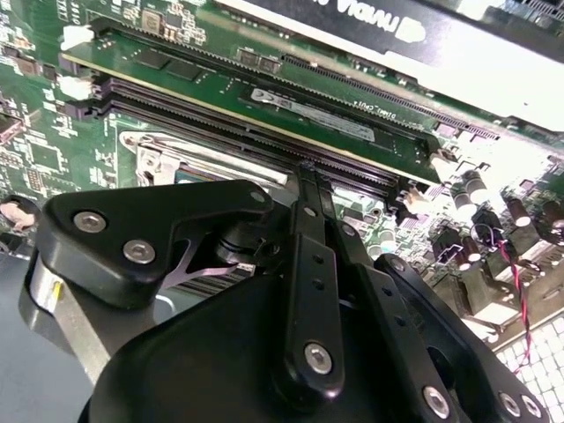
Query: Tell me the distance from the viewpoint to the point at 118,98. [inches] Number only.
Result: 5.9
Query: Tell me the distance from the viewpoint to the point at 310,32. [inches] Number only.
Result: 2.4
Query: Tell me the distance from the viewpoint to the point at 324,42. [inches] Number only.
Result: 2.5
